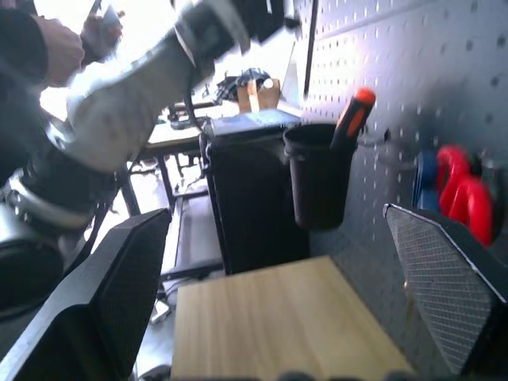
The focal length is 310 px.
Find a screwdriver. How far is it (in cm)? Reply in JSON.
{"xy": [357, 111], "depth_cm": 31.2}
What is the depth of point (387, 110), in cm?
33.2
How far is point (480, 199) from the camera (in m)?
0.202
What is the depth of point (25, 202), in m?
0.246
